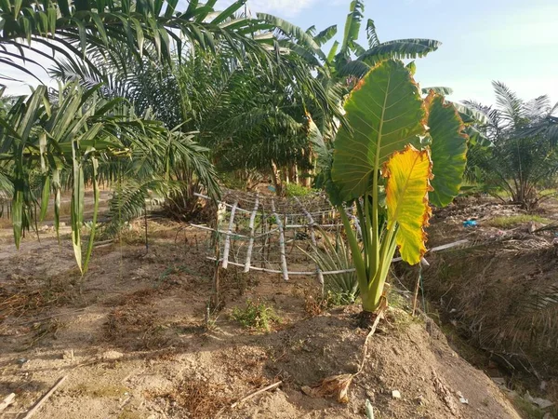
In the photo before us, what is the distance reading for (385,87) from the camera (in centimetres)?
256

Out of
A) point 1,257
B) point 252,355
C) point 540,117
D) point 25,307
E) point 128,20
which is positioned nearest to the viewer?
point 128,20

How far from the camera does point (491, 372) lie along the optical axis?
13.4 feet

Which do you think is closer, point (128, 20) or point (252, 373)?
point (128, 20)

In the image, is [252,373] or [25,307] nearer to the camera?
[252,373]

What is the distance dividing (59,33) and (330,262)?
105 inches

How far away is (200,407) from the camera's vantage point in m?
2.37

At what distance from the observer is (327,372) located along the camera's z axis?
275 centimetres

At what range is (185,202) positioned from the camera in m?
7.35

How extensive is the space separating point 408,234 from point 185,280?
2.59 metres

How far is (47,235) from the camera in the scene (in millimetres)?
6867

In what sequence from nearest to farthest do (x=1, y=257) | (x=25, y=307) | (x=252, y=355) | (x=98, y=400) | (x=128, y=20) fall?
(x=128, y=20), (x=98, y=400), (x=252, y=355), (x=25, y=307), (x=1, y=257)

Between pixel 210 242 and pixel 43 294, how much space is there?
1.76m

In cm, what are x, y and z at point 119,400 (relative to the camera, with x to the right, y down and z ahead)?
(-94, 112, 239)

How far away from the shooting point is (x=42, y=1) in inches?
65.9

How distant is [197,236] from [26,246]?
243 centimetres

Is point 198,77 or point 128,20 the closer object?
point 128,20

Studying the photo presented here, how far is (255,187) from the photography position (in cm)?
1020

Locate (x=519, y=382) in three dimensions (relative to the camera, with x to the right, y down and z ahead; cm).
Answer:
(232, 166, 392)

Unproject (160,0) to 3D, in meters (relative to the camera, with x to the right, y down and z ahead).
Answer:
(-0.54, -0.95, 1.84)

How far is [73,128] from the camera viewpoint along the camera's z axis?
5.62 feet

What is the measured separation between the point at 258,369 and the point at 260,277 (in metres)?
1.85

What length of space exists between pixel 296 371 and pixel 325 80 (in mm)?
5441
